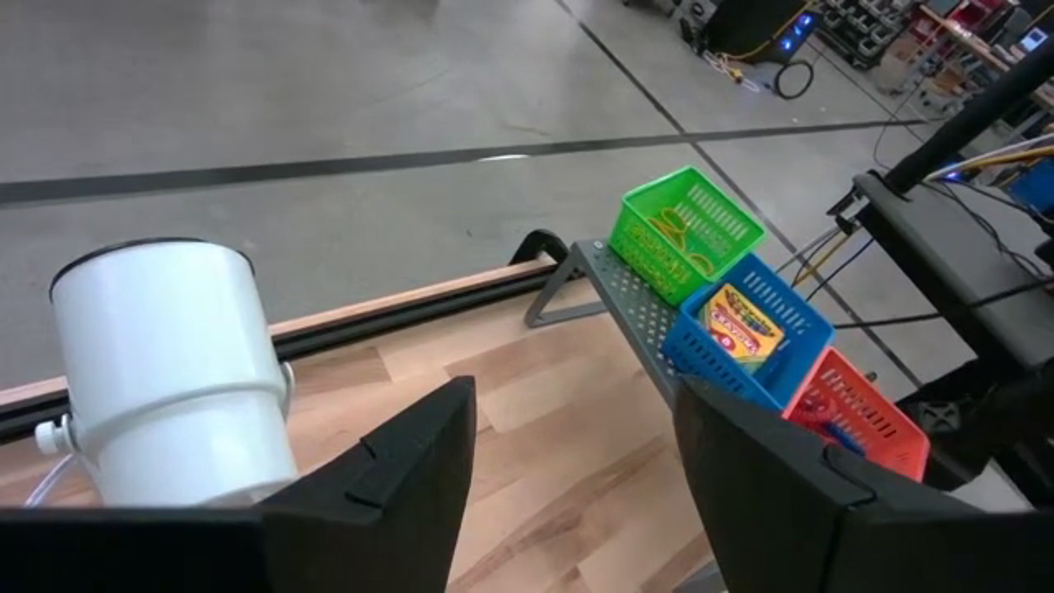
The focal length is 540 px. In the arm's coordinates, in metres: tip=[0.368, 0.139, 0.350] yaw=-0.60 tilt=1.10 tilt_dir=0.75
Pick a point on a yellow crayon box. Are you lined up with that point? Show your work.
Yellow crayon box: pixel (743, 326)
Where the gripper would land if lowered vertically: below the picture
Offset right in the picture ≈ 0.277 m
Offset up in the picture ≈ 0.240 m
Picture right, in the arm's axes = (cos(yaw), sin(yaw)) = (cos(-0.60), sin(-0.60)) = (0.825, -0.565)
Picture up, in the arm's axes = (-sin(yaw), cos(yaw)) = (0.565, 0.825)
Move = offset right * picture right + offset up * picture up = 0.277 * (0.825, -0.565) + 0.240 * (0.565, 0.825) = (0.364, 0.041) m
Goal = tip + move = (0.368, 0.139) + (0.364, 0.041) = (0.732, 0.180) m
Distance to move = sqrt(0.364^2 + 0.041^2) = 0.366 m
Lined up (within 0.02 m)? 0.366 >= 0.02, so no
